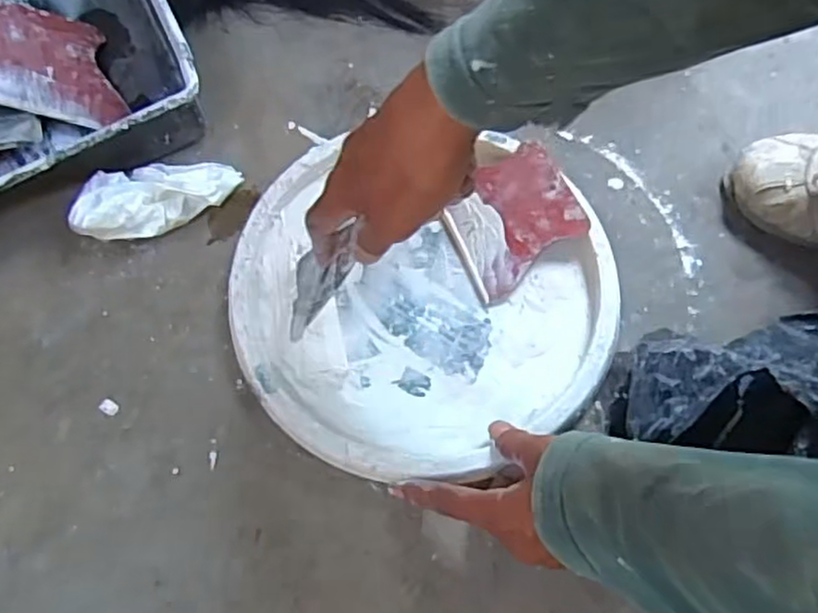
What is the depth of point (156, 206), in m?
0.57
